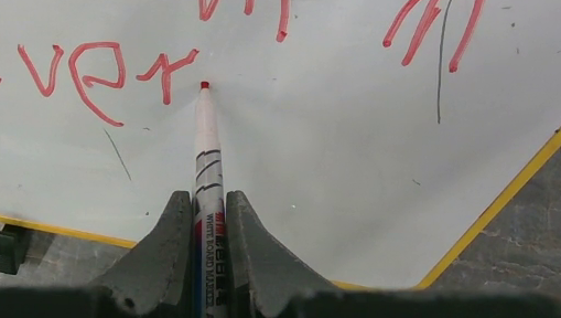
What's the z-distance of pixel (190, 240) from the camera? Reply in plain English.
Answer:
It's 100 millimeters away.
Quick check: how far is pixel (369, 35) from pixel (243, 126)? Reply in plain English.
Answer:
I'd say 64 millimeters.
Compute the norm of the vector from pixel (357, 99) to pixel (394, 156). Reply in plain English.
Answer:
My estimate is 35 millimeters.
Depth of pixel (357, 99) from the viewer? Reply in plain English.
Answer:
Its depth is about 193 millimeters.
